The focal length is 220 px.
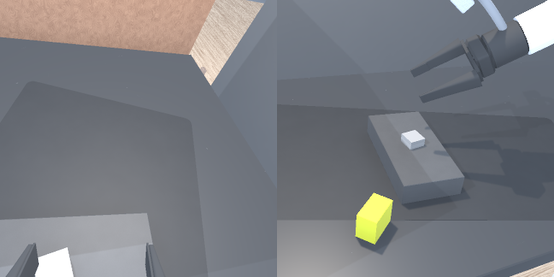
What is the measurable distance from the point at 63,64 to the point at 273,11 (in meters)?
0.52

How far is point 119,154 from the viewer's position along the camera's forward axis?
356 mm

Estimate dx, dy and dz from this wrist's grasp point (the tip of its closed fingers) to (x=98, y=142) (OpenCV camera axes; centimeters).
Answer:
(-3.8, -6.5, 22.6)

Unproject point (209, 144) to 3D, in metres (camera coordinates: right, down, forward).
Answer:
(0.133, 0.012, 0.425)

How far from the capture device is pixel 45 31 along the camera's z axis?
1.663 ft

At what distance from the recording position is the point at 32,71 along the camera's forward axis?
0.42 metres

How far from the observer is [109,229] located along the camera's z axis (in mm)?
241

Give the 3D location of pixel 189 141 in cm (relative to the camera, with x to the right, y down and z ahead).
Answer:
(9.4, 0.6, 41.6)

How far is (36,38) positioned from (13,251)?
1.603 ft

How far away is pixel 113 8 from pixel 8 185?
448 mm

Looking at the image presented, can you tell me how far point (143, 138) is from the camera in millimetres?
391

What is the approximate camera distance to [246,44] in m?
0.63

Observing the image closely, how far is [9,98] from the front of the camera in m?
0.37

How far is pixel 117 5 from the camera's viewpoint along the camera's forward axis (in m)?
0.50

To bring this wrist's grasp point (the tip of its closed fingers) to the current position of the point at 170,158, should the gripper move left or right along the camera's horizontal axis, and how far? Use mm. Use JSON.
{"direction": "right", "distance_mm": 84}

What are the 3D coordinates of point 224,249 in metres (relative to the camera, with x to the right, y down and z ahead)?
(0.116, 0.151, 0.306)

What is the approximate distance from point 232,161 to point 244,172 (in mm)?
27

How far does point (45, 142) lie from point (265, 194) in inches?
14.72

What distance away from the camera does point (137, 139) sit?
15.17 inches

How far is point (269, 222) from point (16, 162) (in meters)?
0.39
